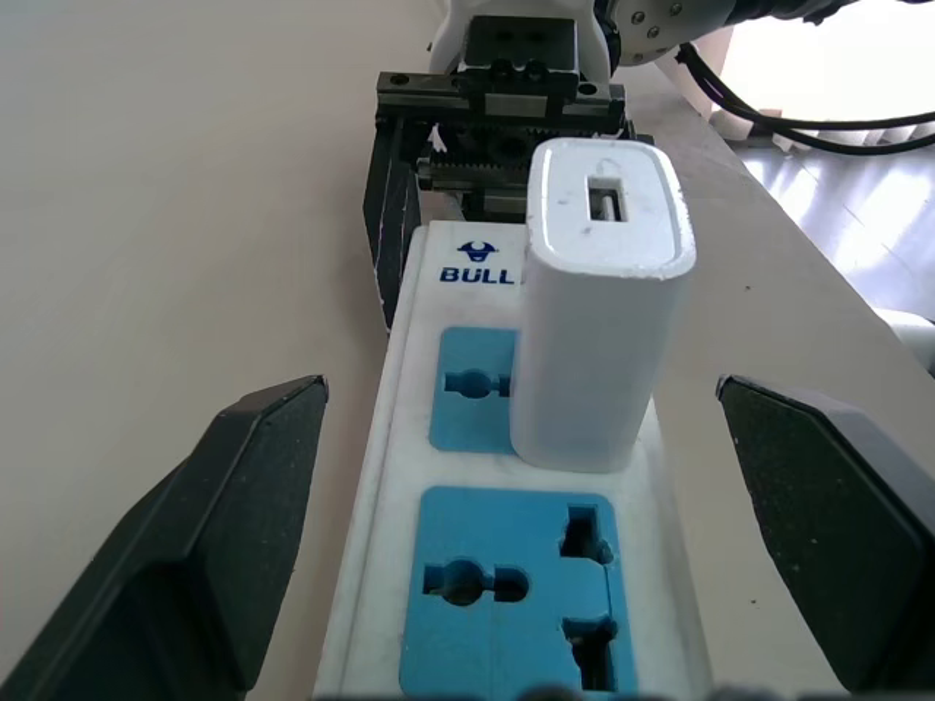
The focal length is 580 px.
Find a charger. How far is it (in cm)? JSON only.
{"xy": [598, 292], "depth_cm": 8.3}
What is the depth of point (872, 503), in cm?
6.5
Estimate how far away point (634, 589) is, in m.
0.09
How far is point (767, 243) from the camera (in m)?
0.21
